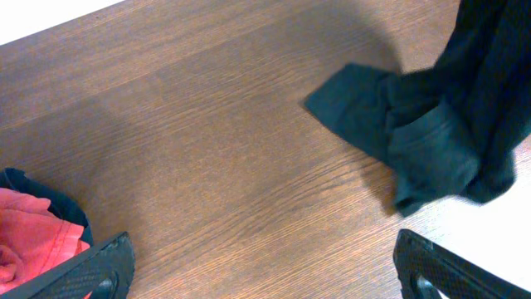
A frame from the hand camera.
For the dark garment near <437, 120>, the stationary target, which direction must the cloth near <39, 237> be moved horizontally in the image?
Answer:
right
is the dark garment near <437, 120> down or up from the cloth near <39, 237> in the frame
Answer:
up
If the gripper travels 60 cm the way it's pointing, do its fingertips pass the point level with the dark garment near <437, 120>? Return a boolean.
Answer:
true
